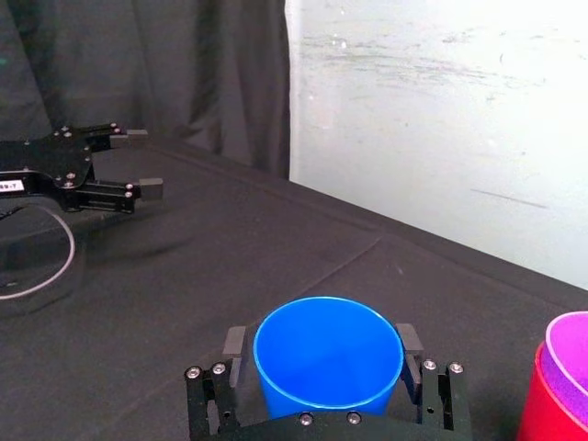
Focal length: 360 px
distance from camera to the blue cup: 20cm.
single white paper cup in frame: Nope.
